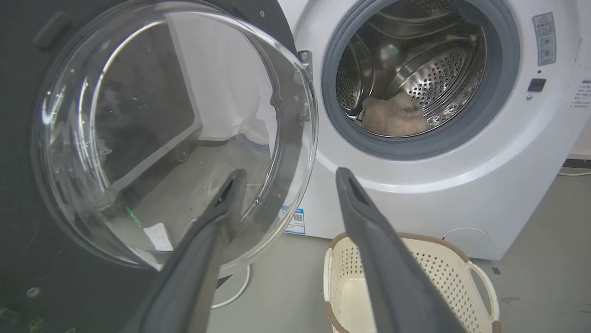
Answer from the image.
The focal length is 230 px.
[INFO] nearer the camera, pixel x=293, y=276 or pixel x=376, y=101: Pixel x=293, y=276.
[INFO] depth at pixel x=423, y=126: 59.7 centimetres.
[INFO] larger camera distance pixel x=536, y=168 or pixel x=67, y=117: Pixel x=536, y=168.
